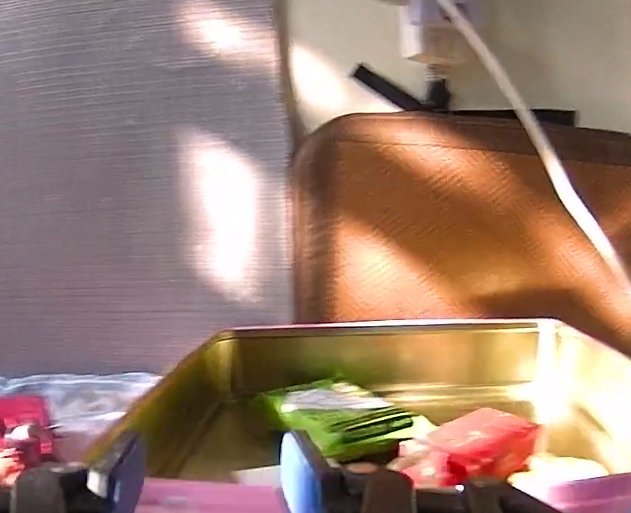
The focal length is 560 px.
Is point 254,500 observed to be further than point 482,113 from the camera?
No

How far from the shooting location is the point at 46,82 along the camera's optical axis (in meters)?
0.482

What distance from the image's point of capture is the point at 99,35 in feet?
1.580

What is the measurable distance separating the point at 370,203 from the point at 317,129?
79mm

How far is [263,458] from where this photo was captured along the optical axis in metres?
0.378

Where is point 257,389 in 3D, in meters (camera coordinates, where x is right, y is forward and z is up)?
(-0.050, 0.498, -0.119)

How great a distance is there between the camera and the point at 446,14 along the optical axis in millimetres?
431

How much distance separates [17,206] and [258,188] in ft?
0.772

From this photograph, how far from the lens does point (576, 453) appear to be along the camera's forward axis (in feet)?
1.182

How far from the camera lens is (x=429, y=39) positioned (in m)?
0.459

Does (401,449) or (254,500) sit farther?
(401,449)

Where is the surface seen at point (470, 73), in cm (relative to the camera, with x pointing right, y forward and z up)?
(15.0, 50.1, 17.1)

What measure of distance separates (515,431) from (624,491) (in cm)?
16.6

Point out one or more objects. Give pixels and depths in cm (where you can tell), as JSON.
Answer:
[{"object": "red packet", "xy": [482, 438], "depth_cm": 34.1}, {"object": "white cable", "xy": [547, 150]}, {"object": "grey mat", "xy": [11, 140], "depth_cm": 48.5}, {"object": "green packet", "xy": [333, 418], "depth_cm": 38.3}, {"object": "brown woven cushion", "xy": [459, 218], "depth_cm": 48.6}]

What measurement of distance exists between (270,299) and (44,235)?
0.225m

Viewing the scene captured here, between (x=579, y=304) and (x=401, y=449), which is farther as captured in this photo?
(x=579, y=304)

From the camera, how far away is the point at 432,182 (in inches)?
18.97

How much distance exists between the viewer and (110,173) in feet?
1.623
